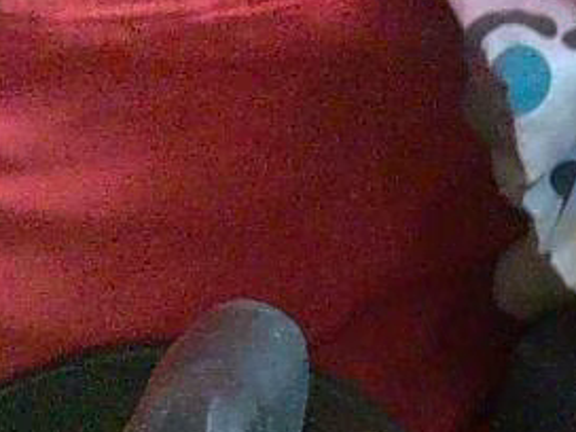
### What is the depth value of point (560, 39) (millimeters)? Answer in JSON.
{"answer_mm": 322}

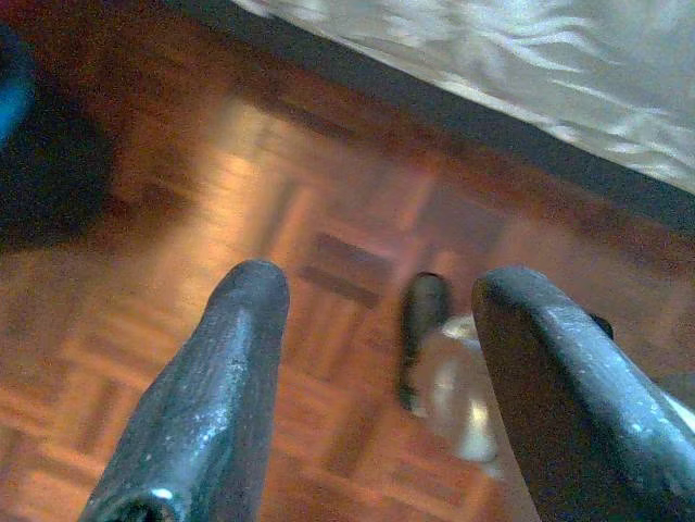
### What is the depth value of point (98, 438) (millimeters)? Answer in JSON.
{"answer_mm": 651}

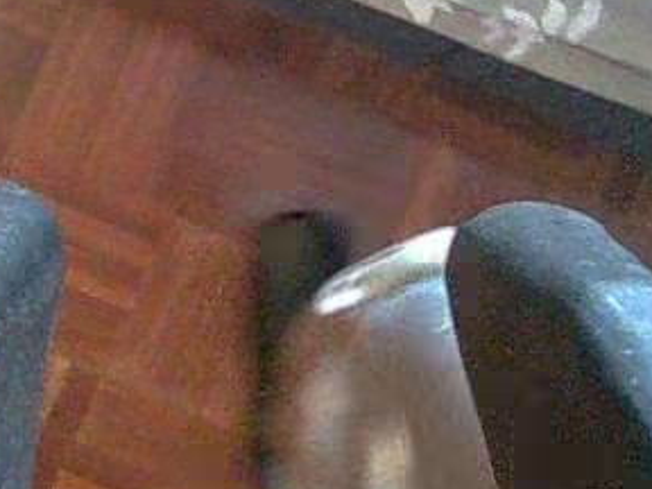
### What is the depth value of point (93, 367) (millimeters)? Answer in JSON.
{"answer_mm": 684}

